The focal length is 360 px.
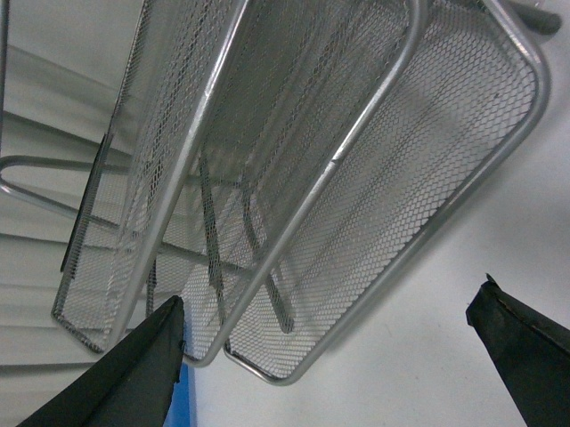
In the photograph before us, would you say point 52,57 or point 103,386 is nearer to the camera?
point 103,386

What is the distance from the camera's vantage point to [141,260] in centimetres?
16.6

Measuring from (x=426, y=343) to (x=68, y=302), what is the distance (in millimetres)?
232

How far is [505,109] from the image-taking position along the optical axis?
0.163 meters

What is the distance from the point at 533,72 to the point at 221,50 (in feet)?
0.375

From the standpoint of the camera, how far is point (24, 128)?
15.62 inches

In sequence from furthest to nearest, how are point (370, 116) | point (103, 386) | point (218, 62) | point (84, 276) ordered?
point (84, 276)
point (370, 116)
point (218, 62)
point (103, 386)

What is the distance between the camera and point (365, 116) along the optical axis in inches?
5.65

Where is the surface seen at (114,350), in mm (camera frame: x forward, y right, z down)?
(77, -37, 29)

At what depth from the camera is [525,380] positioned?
0.083 meters

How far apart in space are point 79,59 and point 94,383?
40.9cm

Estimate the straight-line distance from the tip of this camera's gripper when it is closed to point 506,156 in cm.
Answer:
10.1

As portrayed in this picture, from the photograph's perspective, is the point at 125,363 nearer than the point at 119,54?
Yes

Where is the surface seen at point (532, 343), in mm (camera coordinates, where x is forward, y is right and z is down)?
(79, 56, 29)

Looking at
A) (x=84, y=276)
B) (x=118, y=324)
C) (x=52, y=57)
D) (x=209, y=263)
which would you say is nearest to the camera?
(x=118, y=324)

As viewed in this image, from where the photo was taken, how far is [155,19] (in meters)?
0.368

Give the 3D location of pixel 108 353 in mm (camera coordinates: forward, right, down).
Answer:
(76, -38, 30)

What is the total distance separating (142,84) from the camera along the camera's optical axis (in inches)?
16.07

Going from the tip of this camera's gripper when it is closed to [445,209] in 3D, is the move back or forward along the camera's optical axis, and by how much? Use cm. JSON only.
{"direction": "forward", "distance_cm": 5.7}

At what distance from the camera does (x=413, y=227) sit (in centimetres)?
21.0

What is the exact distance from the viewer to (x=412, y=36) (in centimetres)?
12.8

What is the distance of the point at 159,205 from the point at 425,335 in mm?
162

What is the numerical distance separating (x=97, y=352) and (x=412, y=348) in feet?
0.611

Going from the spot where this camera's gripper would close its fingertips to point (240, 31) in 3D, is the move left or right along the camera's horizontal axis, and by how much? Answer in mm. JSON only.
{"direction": "left", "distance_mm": 23}

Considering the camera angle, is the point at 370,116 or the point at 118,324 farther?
the point at 118,324

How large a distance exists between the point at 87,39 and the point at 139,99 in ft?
0.251

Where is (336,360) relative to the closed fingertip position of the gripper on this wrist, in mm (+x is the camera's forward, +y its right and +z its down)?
(161, 30, 84)
